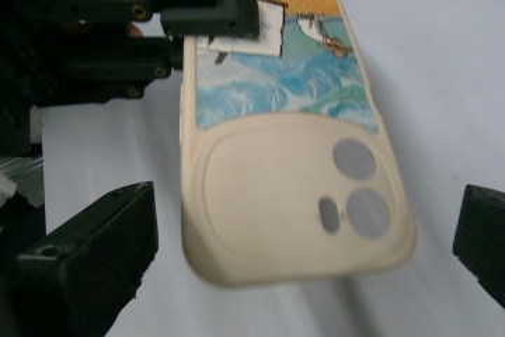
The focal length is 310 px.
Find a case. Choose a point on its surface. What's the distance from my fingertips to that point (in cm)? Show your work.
Where the fingertips would meet: at (298, 186), depth: about 11.2 cm
Case: at (286, 204), depth: about 10.2 cm
Forward = object depth - fingertip depth = 10.2 - 11.2 = -1.0 cm
Right of the fingertips: about -0.5 cm
Down from the fingertips: about 0.6 cm
Total distance = sqrt(forward^2 + right^2 + down^2) = sqrt((-1.0)^2 + (-0.5)^2 + 0.6^2) = 1.3 cm
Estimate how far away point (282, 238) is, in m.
0.10
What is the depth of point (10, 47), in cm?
12.3
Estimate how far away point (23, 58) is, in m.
0.13
